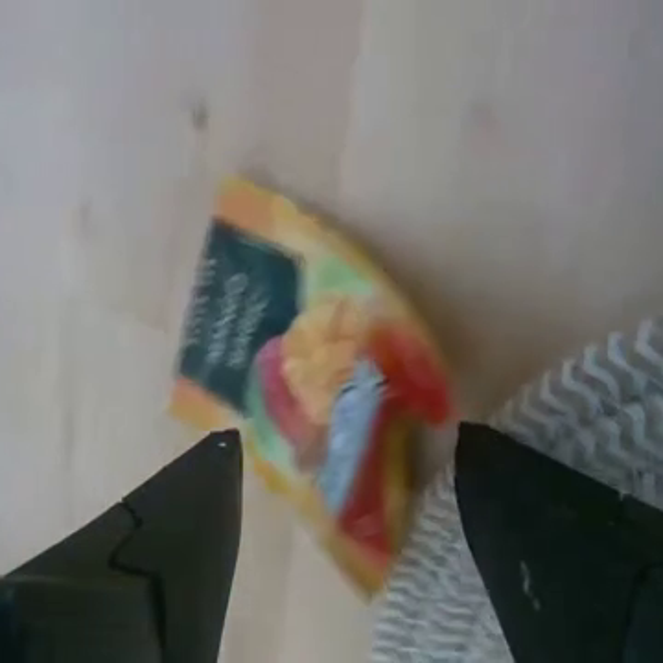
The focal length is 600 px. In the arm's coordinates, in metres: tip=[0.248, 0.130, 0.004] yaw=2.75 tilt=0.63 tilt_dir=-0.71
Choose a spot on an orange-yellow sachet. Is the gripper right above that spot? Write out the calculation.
Orange-yellow sachet: pixel (249, 332)
Going straight down, the gripper lands at: (367, 428)
Gap right in the image ≈ -0.031 m
Gap up in the image ≈ 0.015 m
Image right, in the arm's axes = (cos(yaw), sin(yaw)) = (cos(2.75), sin(2.75)) = (-0.924, 0.382)
Image up, in the arm's axes = (-sin(yaw), cos(yaw)) = (-0.382, -0.924)
Move = gap right · image right + gap up · image up = -0.031 · (-0.924, 0.382) + 0.015 · (-0.382, -0.924) = (0.023, -0.026) m
New position = tip + move = (0.248, 0.130) + (0.023, -0.026) = (0.271, 0.104) m
Length of the move = √(0.023² + (-0.026)²) = 0.035 m
Lined up (within 0.02 m)? 0.035 ≥ 0.02, so no
